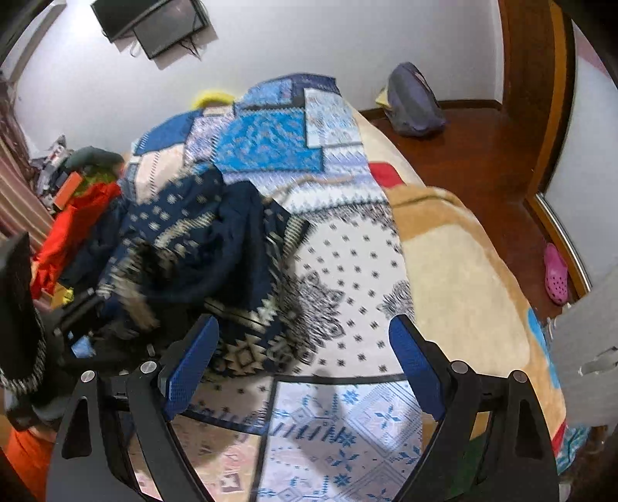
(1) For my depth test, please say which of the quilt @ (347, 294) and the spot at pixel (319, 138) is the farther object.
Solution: The spot at pixel (319, 138)
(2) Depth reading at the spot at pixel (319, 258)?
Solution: 26.4 cm
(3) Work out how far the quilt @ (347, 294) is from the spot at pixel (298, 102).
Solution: 51.6 cm
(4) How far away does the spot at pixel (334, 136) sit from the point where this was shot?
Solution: 46.2 cm
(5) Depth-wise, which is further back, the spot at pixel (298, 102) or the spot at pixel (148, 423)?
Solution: The spot at pixel (298, 102)
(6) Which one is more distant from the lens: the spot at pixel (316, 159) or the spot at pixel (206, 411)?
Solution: The spot at pixel (316, 159)
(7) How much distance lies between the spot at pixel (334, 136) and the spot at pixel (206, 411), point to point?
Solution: 51.7 cm
